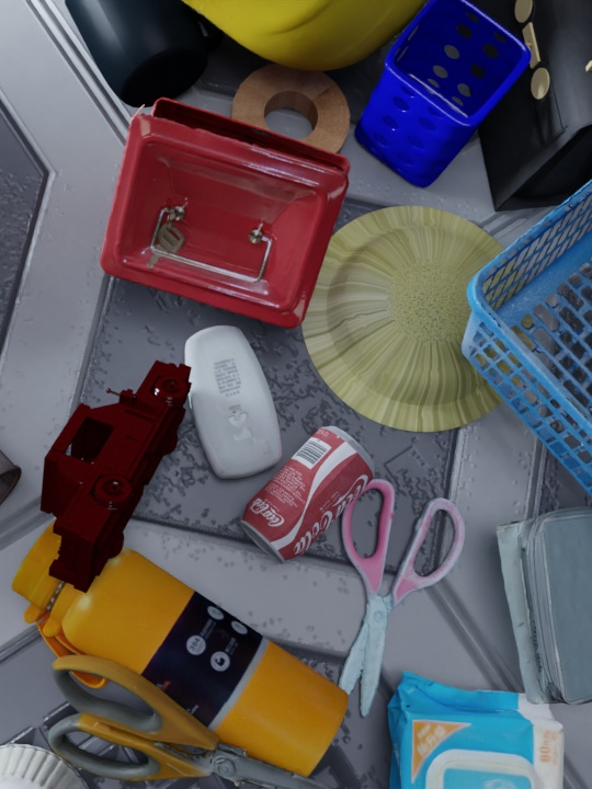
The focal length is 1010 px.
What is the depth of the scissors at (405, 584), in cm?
73.0
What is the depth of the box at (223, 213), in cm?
74.0
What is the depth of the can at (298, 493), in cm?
72.3
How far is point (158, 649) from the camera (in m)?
0.641
